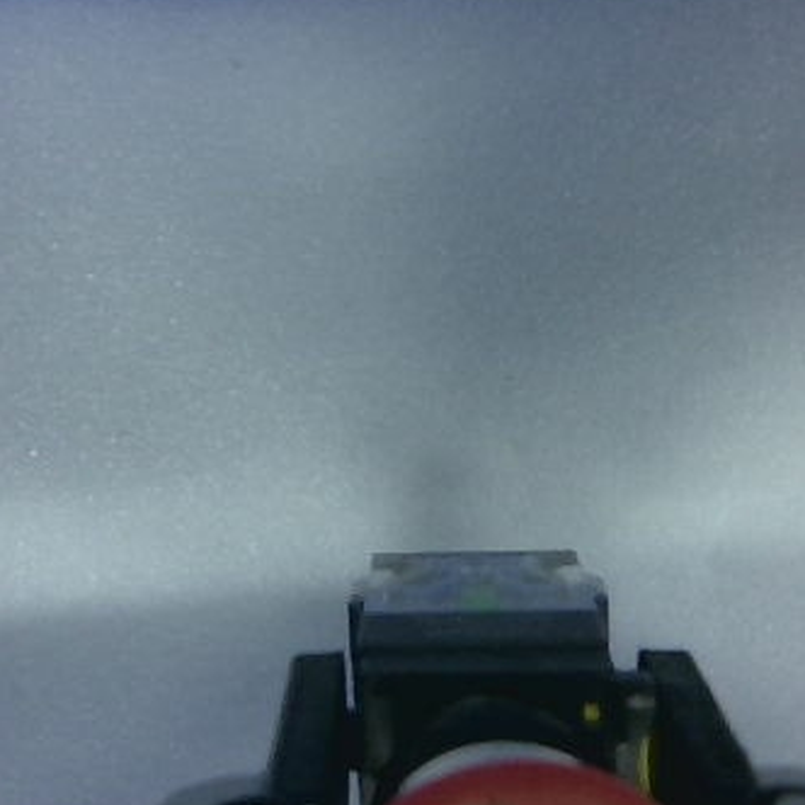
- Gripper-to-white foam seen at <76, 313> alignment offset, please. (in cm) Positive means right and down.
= (-6.7, -5.4)
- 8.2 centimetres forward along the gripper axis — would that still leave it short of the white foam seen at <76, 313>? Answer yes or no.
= No
